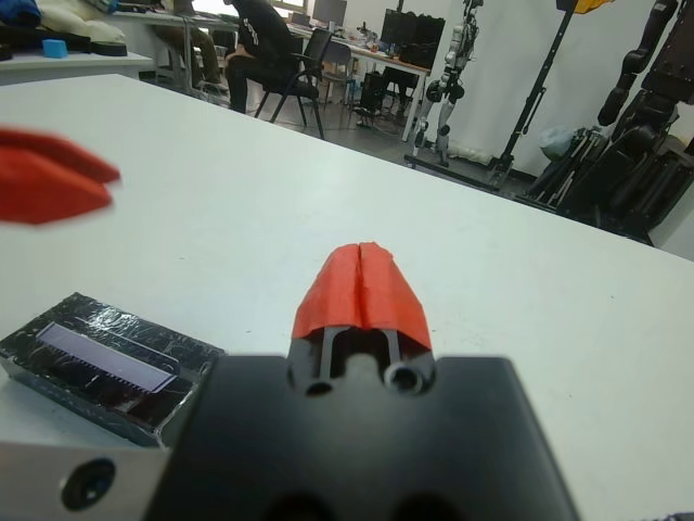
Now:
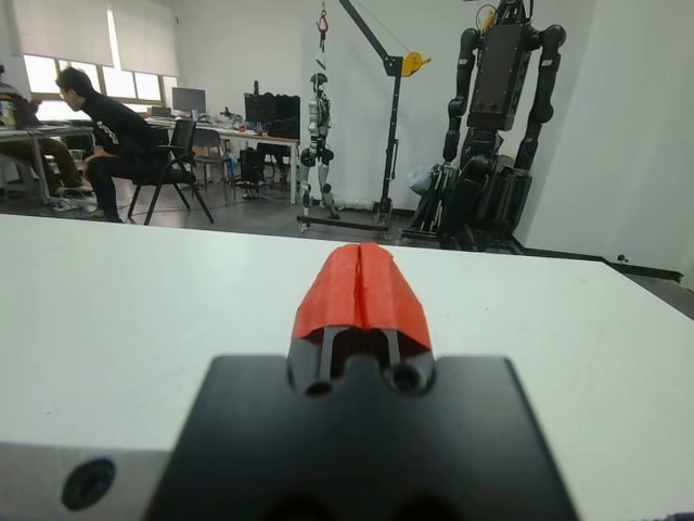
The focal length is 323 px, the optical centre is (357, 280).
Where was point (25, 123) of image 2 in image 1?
[182, 10]
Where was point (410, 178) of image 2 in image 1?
[545, 137]
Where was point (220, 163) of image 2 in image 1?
[344, 83]
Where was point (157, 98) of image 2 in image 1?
[300, 4]
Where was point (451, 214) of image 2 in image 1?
[582, 190]
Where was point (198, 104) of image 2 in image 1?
[337, 16]
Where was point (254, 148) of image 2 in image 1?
[380, 72]
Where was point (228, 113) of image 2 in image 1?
[364, 29]
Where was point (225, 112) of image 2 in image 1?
[361, 27]
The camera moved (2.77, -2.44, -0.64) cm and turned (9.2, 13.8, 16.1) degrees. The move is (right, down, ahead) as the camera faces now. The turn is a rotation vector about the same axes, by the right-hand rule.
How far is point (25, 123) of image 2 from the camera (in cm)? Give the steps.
In image 1: (182, 10)
Lens distortion: too large to triangulate
Depth ≈ 256.0 cm
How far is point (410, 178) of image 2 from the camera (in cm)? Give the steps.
In image 1: (545, 137)
Lens distortion: small
Corrected for the turn = (545, 137) rotated by (-9.2, -13.8, -16.1) degrees = (413, 175)
Disparity in x = 413 - 410 = 3 px, too small to triangulate
Depth ≈ 321.5 cm
